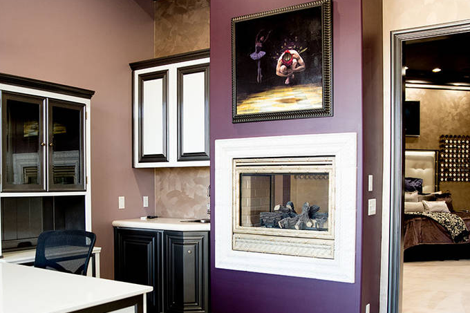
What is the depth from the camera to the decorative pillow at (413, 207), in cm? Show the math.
Edges: (404, 208), (424, 206)
Real span across the line of sight ≈ 33.1 cm
Span in pixels = √((424 − 404)² + (208 − 206)²) = 20 px
Focal length ≈ 490 px
Depth = focal length × real span ÷ span in pixels = 490 × 33.1 ÷ 20 = 811.0 cm
